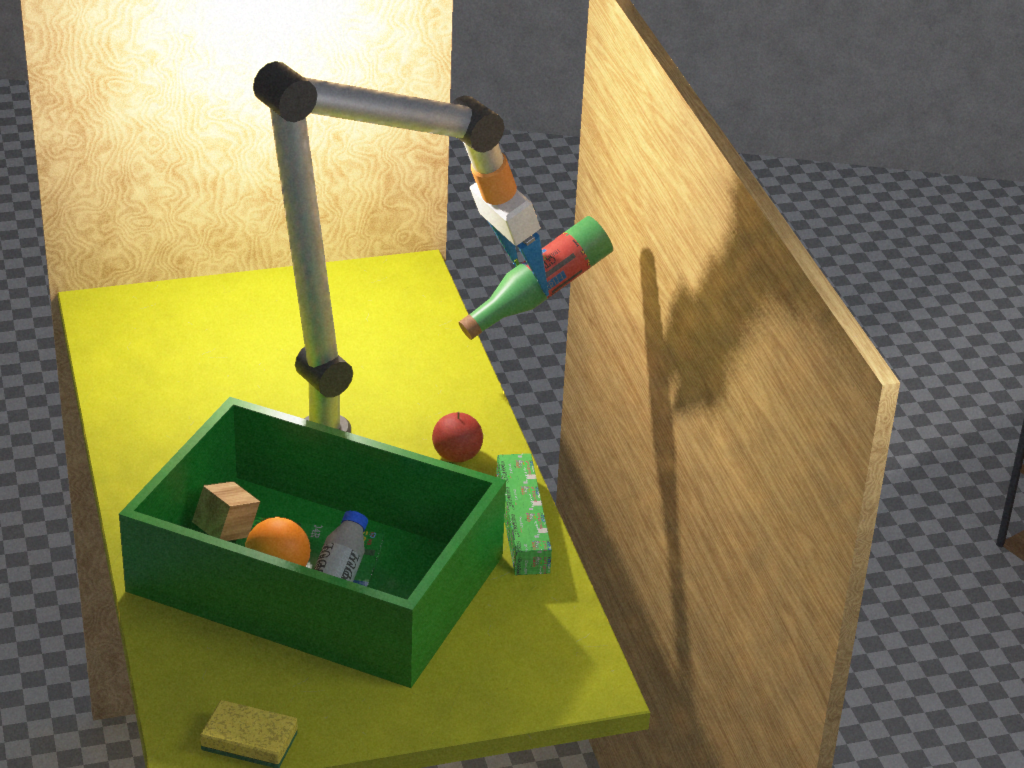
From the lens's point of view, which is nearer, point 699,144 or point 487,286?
point 699,144

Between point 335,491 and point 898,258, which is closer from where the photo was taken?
point 335,491

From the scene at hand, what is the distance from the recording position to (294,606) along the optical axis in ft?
8.200

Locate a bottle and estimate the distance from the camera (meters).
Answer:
(558, 273), 2.925 meters

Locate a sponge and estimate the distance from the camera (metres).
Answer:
(249, 734), 2.389 metres

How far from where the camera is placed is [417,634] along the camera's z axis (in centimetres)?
246.2

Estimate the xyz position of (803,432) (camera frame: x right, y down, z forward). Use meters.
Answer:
(0.335, 0.056, 2.504)

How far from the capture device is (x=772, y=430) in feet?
8.536

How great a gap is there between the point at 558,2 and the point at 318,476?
2595mm

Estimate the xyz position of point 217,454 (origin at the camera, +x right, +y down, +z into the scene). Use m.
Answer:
(-0.368, 0.088, 2.717)

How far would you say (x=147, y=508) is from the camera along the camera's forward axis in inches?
101.41

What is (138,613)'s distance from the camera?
2.577 m

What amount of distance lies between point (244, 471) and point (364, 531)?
0.630 feet

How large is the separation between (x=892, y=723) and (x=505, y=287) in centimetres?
123.0

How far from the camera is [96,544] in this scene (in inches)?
134.13

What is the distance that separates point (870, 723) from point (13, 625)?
148.9 centimetres

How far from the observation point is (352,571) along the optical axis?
2573 mm

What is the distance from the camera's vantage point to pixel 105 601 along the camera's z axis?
11.411 ft

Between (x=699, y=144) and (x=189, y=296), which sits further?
(x=189, y=296)
